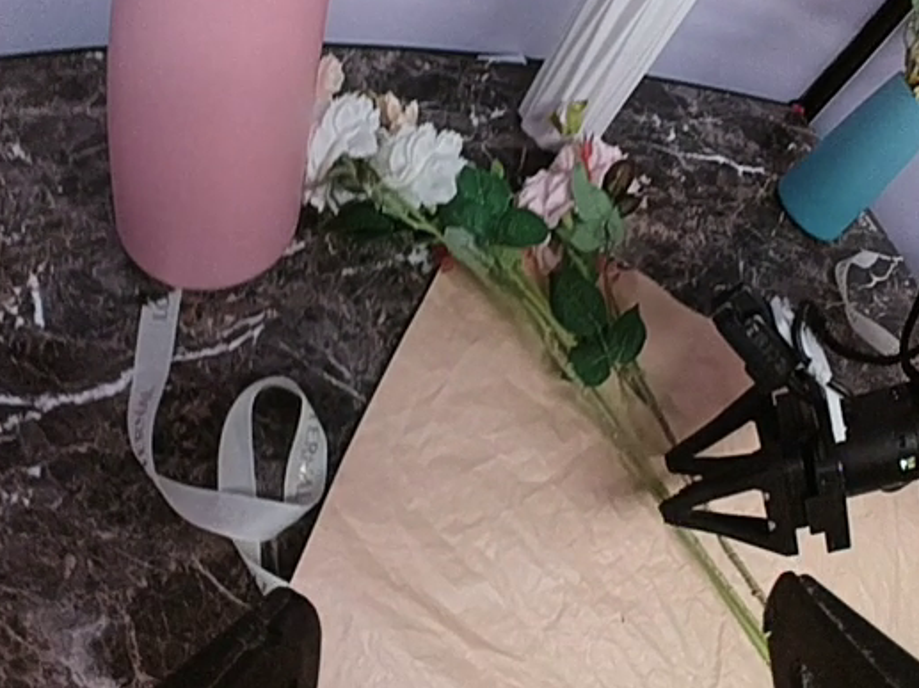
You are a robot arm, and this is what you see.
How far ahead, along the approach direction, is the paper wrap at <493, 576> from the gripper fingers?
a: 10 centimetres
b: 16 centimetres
b: 16 centimetres
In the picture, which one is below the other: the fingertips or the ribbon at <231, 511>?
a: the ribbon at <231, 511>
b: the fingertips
b: the fingertips
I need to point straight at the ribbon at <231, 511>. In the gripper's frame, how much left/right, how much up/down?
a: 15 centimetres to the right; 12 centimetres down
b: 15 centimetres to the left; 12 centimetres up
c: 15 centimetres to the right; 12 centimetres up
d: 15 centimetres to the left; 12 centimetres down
d: 15 centimetres to the left; 12 centimetres down
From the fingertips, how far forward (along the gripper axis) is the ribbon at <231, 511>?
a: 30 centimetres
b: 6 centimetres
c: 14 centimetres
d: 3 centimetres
c: 14 centimetres
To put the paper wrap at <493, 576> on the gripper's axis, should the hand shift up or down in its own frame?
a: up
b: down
b: down
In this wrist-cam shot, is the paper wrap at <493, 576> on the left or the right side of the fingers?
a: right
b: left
b: left
